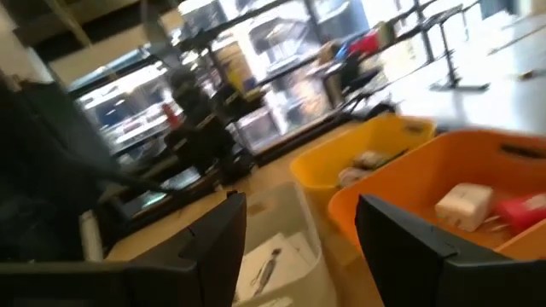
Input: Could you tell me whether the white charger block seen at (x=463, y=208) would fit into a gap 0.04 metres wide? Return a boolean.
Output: False
